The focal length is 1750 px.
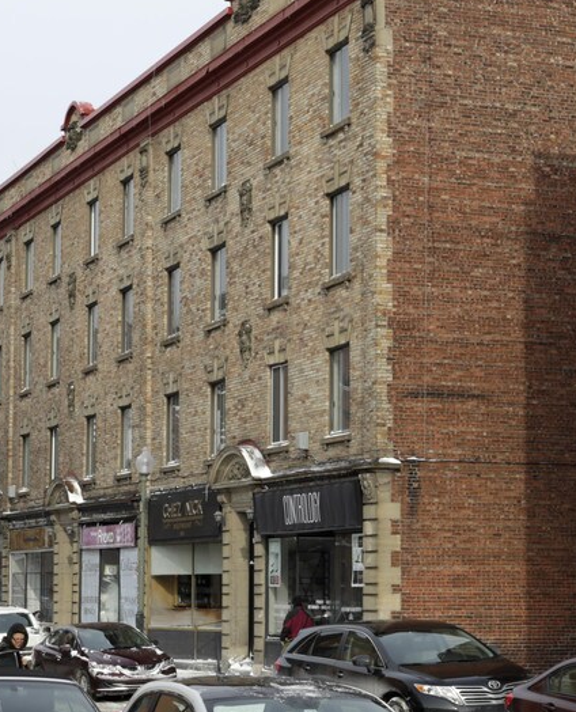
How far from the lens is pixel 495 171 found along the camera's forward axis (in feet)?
111

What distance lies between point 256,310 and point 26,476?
19328 millimetres

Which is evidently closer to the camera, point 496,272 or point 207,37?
point 496,272

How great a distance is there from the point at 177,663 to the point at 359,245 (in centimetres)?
1243

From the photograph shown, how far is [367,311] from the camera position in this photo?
108 feet

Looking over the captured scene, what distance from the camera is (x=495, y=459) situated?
33478 mm

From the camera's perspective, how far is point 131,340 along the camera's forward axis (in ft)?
151

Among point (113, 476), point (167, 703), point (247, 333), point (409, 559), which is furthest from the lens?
point (113, 476)

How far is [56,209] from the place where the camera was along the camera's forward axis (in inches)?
2081

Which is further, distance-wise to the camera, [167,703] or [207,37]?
[207,37]

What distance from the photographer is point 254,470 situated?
3714 centimetres

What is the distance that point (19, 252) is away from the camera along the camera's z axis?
5651cm

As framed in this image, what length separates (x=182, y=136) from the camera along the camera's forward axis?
1694 inches

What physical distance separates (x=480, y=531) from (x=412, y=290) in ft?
15.5

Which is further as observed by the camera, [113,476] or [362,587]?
[113,476]

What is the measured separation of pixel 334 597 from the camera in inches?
1343

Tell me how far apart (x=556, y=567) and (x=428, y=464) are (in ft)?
11.2

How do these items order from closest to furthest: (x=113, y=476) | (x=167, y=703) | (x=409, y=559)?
(x=167, y=703) → (x=409, y=559) → (x=113, y=476)

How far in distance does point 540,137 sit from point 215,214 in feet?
30.8

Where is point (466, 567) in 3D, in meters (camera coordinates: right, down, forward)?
(3.33, 3.94, 32.81)

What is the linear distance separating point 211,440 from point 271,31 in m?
9.71

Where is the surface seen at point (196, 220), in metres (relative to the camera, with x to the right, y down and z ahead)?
(-2.20, -3.24, 41.85)

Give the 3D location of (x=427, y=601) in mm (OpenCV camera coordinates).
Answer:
(2557, 4501, 32282)
